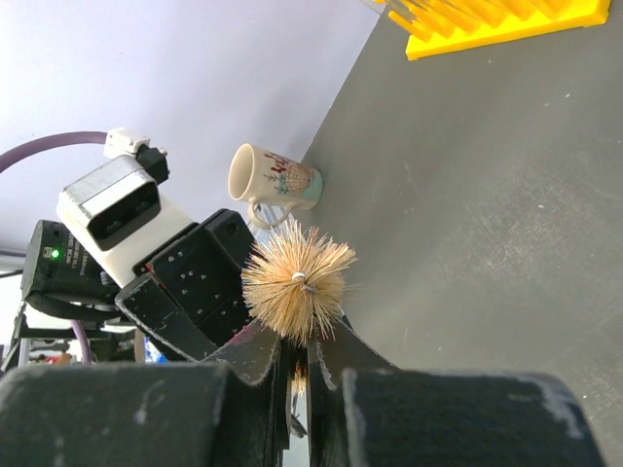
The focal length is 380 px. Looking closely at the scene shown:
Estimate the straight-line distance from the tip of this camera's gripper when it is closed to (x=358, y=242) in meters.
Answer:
0.423

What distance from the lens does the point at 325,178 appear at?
2.153 feet

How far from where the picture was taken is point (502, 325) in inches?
14.78

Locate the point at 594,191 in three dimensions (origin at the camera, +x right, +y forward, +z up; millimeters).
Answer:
(246, 328, 40)

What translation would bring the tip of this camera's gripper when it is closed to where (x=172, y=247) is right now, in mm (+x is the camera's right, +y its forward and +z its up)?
(-77, 72, 14)

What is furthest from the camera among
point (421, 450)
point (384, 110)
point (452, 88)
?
point (384, 110)

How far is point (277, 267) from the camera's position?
0.110 meters

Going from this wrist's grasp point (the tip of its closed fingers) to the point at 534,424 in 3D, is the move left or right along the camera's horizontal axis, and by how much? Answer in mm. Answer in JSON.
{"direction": "right", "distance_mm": 22}

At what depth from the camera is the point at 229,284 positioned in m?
0.239

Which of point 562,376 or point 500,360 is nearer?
point 562,376

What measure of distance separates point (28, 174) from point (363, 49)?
1.935ft

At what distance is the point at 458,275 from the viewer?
0.424 metres

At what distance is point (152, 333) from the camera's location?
8.26 inches

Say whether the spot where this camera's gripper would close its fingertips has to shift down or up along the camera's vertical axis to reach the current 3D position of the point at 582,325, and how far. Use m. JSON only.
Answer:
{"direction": "down", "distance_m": 0.055}

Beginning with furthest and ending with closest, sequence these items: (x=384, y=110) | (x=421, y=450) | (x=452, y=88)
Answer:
(x=384, y=110), (x=452, y=88), (x=421, y=450)

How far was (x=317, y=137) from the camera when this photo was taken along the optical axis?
693mm

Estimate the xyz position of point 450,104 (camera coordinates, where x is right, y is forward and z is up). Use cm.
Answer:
(17.0, 46.4, 16.2)

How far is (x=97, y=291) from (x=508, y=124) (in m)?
0.414

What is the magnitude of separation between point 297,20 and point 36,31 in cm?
36.3

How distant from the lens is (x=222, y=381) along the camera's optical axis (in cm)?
3.3

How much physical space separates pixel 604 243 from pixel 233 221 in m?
0.305

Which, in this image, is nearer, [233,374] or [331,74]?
[233,374]

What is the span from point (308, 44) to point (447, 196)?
36.6 cm

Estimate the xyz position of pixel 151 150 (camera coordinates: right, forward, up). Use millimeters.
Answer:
(-88, 208, 47)

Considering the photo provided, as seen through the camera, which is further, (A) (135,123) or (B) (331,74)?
(B) (331,74)

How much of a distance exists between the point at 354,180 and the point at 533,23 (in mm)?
293

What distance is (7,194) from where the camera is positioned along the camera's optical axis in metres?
0.635
